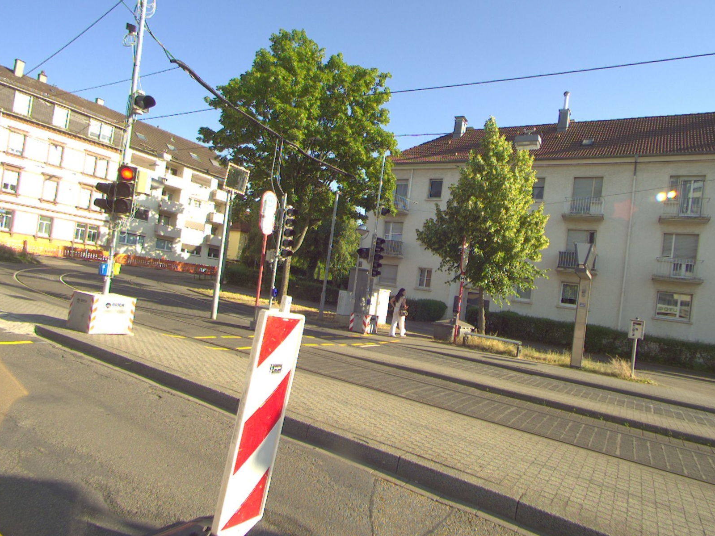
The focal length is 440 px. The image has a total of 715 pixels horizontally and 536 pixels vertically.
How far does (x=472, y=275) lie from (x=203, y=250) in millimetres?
47228

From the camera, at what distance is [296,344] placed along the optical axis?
10497 millimetres

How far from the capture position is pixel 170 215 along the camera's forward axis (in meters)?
53.9

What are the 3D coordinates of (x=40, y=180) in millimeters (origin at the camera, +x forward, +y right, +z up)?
(42507, -29060, 7690)

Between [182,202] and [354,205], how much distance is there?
38.8m

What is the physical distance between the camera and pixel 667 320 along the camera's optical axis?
837 inches

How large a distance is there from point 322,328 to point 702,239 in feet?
63.7

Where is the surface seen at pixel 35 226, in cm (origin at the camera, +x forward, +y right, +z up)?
(4239, -2954, 363)

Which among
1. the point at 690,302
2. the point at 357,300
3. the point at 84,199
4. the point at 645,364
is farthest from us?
the point at 84,199

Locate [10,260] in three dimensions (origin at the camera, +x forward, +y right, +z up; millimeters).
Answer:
(24732, -18542, 390)

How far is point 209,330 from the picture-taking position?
11.1 meters

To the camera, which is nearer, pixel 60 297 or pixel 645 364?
pixel 60 297

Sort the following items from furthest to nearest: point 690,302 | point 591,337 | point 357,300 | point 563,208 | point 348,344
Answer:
point 563,208, point 690,302, point 591,337, point 357,300, point 348,344

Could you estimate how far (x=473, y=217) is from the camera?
14.2m

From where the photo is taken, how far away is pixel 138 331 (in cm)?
884

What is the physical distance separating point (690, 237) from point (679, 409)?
16.3 meters

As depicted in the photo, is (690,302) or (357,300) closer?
(357,300)

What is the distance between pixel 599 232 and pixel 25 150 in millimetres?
47184

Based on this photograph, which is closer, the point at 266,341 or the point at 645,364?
the point at 266,341

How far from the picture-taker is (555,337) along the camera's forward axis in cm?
2033

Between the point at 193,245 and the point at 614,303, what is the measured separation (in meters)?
47.1

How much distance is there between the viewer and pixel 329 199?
62.0ft

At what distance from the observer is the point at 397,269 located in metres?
30.1
